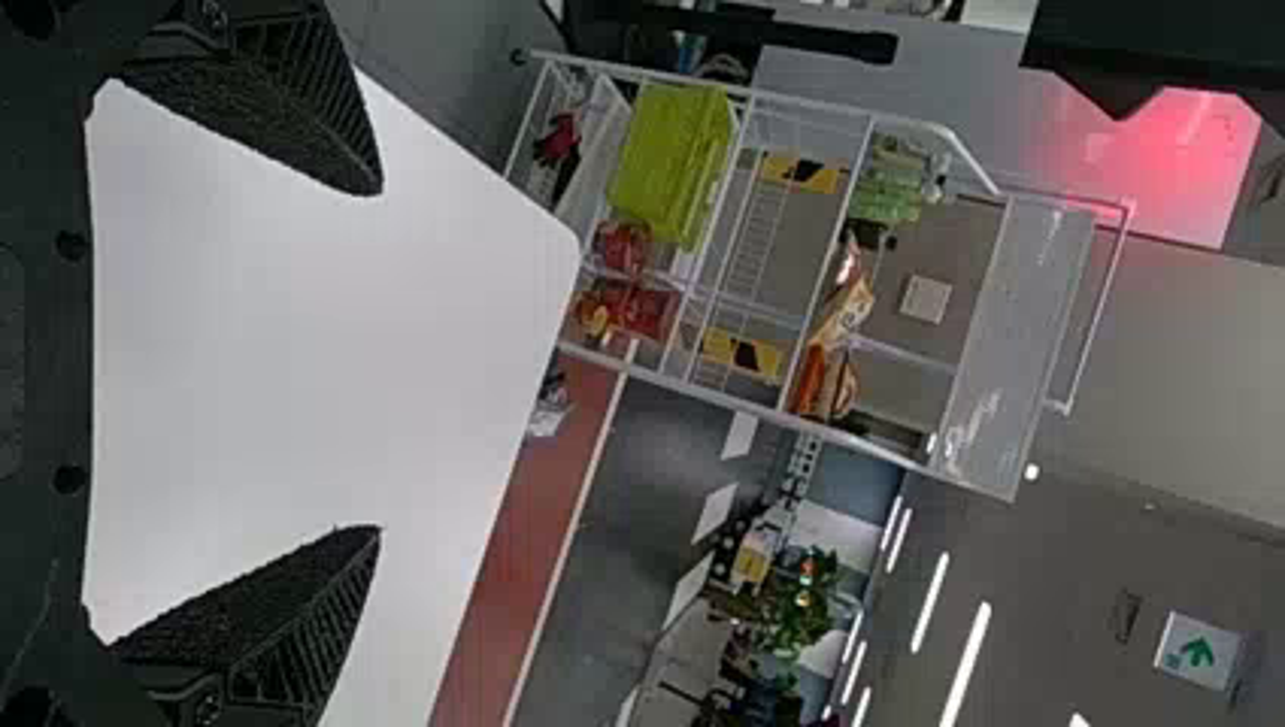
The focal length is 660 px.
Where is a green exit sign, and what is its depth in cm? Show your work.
Position in the image: (1195, 649)
Edges: (1190, 680), (1209, 625)
Size in pixels = √((1209 - 1190)² + (680 - 625)²) = 58 px
Actual size ≈ 22.0 cm
Depth = focal length · actual size / size in pixels = 660 · 22.0 / 58 = 250.3 cm
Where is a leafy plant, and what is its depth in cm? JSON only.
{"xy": [801, 616], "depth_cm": 895.1}
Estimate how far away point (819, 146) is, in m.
2.03
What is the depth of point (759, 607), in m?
8.75
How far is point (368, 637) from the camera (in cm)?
45.6
